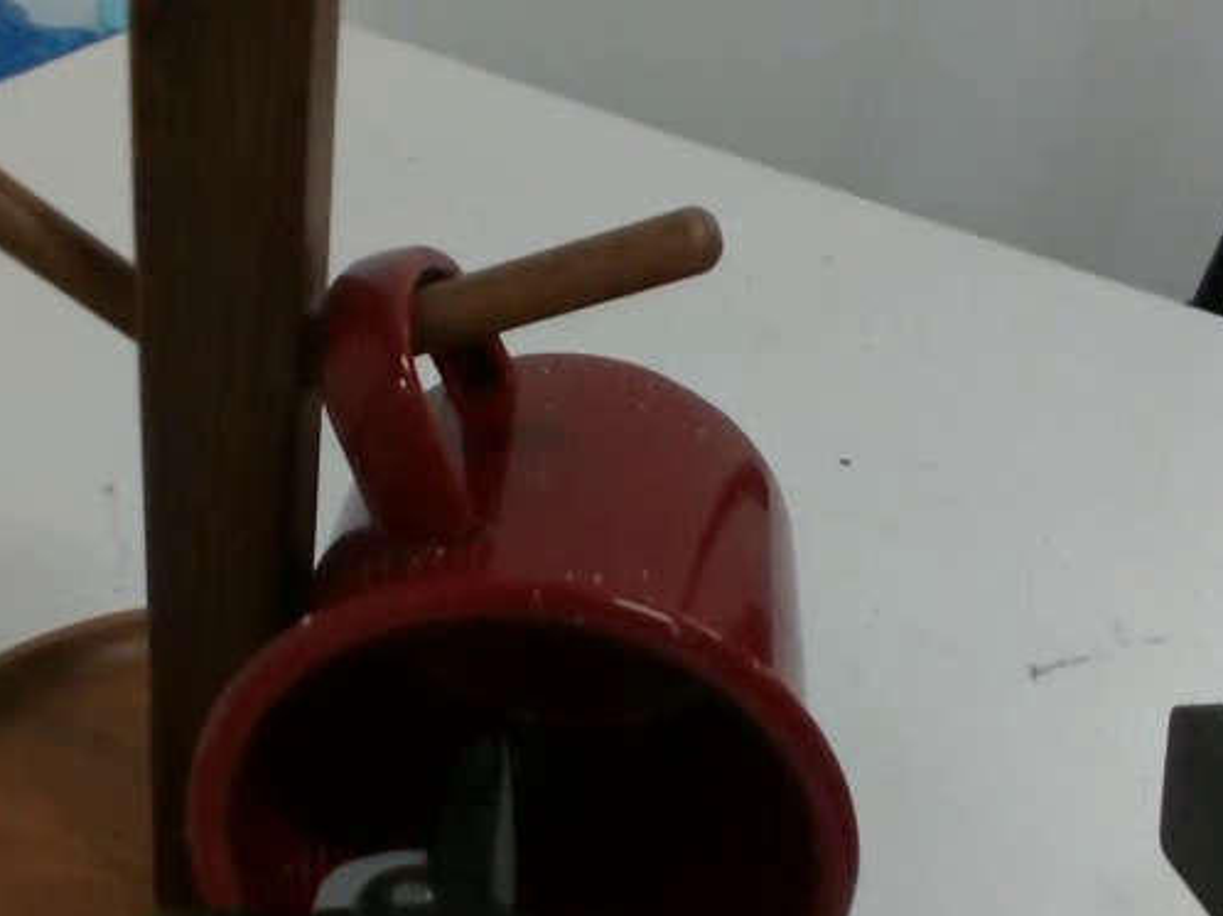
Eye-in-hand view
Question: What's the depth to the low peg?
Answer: 20.7 centimetres.

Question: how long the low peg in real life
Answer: Around 4.5 centimetres, longest side.

